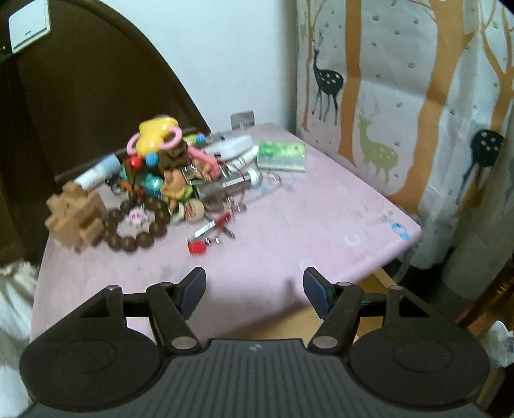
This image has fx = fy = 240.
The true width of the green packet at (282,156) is 7.0 cm.
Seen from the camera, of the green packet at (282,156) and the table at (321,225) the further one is the green packet.
